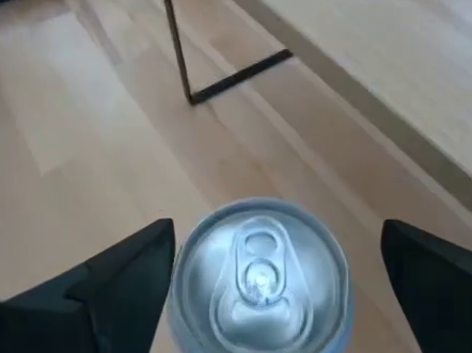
[request] I need to line up with the silver-topped can at (260, 277). How far sideways?
[reply] 0.3 in to the left.
